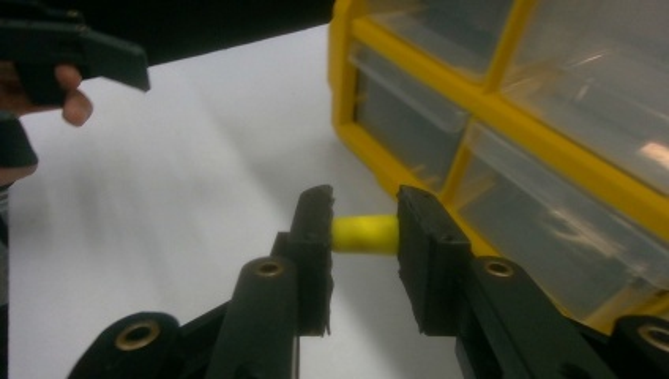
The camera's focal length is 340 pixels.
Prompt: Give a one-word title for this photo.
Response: Gripping

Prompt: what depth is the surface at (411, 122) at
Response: 10.2 inches

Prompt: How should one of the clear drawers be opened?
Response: Pull it gently outward

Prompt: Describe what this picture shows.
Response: A dark gripper holds a small yellow object between its jaws above a white surface, beside a yellow-framed unit with clear drawers, while another dark gripper and someone's fingers appear at the upper left.

